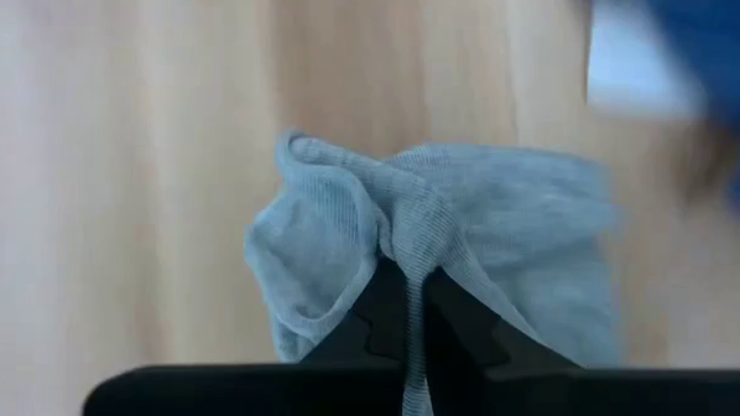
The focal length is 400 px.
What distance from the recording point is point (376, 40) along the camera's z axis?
0.444ft

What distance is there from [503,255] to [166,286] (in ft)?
0.38

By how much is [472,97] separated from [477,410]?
0.332 ft

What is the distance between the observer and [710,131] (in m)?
0.13

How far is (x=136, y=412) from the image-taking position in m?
0.04

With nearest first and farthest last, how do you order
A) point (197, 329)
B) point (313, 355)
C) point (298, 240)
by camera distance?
point (313, 355) < point (298, 240) < point (197, 329)

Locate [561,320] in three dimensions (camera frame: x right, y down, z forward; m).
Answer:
(0.059, 0.035, 0.123)

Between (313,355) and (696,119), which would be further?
(696,119)

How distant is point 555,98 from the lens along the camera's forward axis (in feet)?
0.43

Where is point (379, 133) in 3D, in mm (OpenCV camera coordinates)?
(3, -25, 136)

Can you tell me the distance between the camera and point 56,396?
146 millimetres

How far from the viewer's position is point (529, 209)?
123mm

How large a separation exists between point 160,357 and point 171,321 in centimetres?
1.4

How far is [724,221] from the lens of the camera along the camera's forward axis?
128 millimetres

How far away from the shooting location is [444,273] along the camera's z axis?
99 mm

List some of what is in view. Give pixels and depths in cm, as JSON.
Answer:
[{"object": "small pale grey cloth", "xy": [473, 245], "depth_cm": 11.7}]

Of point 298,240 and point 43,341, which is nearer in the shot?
point 298,240

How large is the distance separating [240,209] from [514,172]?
0.300 feet
